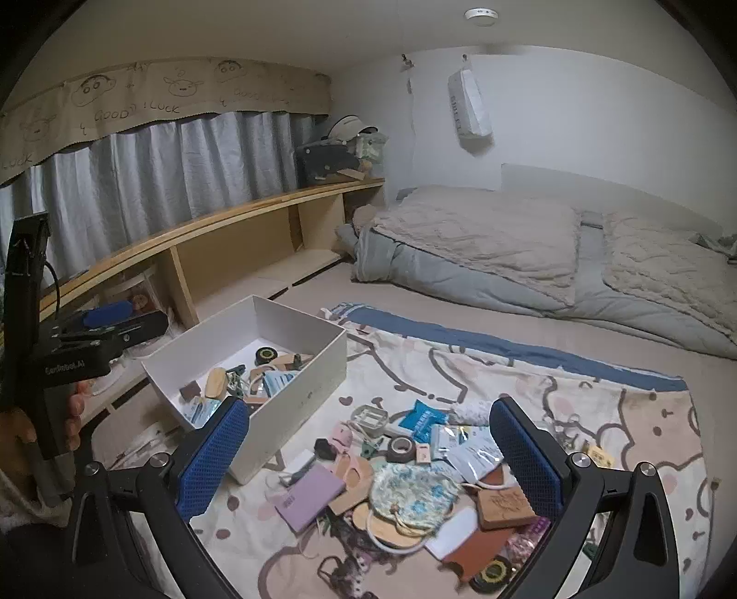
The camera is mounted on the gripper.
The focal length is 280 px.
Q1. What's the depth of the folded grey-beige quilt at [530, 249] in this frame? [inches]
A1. 29.5 inches

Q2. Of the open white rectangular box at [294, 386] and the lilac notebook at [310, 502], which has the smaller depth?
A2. The lilac notebook

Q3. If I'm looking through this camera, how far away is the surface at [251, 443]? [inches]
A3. 13.4 inches

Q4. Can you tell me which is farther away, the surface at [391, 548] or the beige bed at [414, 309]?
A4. The beige bed at [414, 309]

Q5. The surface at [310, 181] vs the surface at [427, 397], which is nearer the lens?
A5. The surface at [427, 397]

